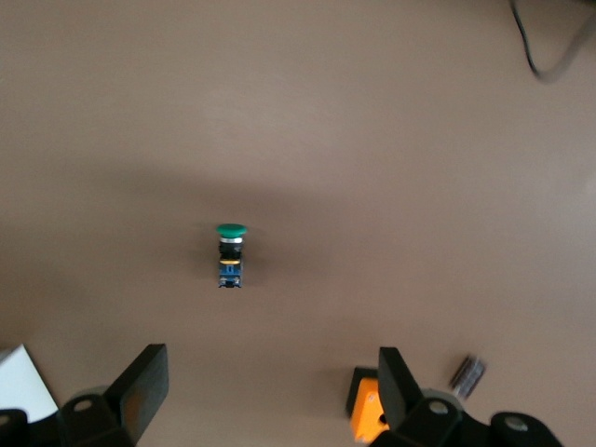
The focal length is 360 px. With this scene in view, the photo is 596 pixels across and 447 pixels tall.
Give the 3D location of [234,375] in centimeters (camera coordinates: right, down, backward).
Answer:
(-9.7, 22.2, -52.8)

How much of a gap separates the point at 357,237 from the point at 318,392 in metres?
0.25

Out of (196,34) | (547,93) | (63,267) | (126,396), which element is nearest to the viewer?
(126,396)

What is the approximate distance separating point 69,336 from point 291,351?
0.31m

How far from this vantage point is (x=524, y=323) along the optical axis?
0.57m

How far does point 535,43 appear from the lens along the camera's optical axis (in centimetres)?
47.9

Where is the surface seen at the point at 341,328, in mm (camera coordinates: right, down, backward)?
(61, 153, -533)

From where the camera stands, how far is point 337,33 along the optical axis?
1.462 feet

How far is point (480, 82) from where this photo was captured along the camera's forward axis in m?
0.48

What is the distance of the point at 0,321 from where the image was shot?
468 millimetres

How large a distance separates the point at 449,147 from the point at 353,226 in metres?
0.17

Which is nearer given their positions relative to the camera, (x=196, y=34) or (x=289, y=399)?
(x=196, y=34)

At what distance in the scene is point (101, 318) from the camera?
0.48 m

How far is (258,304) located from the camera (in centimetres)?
50.9

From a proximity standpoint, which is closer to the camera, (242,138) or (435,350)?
(242,138)

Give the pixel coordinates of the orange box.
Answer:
[365, 409]

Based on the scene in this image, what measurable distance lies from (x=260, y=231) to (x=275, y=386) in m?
0.24

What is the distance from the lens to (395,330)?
0.55m
